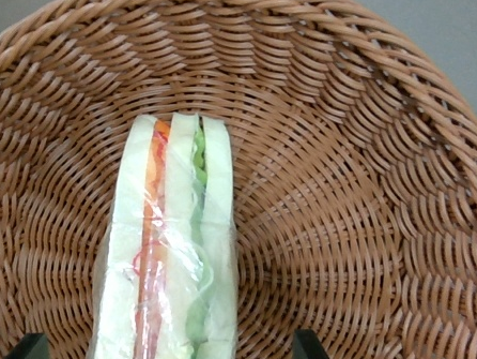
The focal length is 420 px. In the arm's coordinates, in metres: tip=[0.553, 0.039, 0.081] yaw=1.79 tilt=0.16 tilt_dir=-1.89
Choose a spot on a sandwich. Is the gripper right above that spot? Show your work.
Sandwich: at (169, 285)
Where the gripper would land: (168, 318)
Error right in the image ≈ 0.003 m
Error up in the image ≈ 0.017 m
Image right, in the arm's axes = (cos(yaw), sin(yaw)) = (cos(1.79), sin(1.79)) = (-0.217, 0.976)
Image up, in the arm's axes = (-sin(yaw), cos(yaw)) = (-0.976, -0.217)
Move = error right * image right + error up * image up = 0.003 * (-0.217, 0.976) + 0.017 * (-0.976, -0.217) = (-0.017, -0.001) m
New position = tip + move = (0.553, 0.039) + (-0.017, -0.001) = (0.536, 0.038) m
Length of the move = sqrt((-0.017)^2 + (-0.001)^2) = 0.017 m
Lined up (within 0.02 m)? 0.017 < 0.02, so yes
